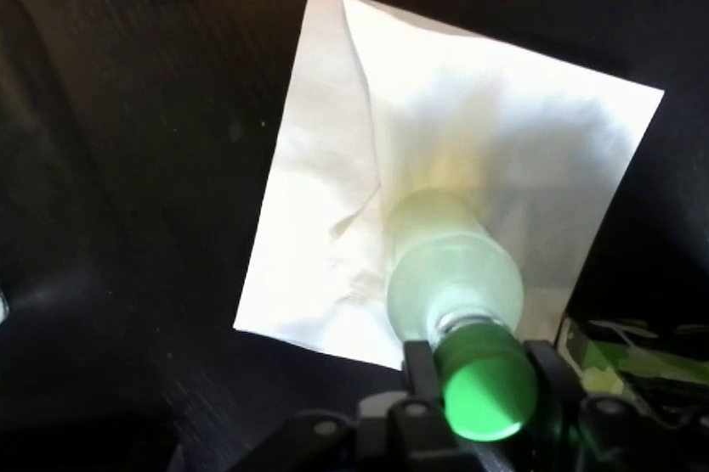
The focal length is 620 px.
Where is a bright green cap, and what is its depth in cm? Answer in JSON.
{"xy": [486, 370], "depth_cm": 15.8}
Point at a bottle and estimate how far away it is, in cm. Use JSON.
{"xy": [452, 281], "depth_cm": 20.3}
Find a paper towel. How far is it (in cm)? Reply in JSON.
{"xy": [429, 107], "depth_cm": 28.4}
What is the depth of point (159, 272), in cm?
31.1
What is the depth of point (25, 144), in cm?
28.8
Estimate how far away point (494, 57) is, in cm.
27.8
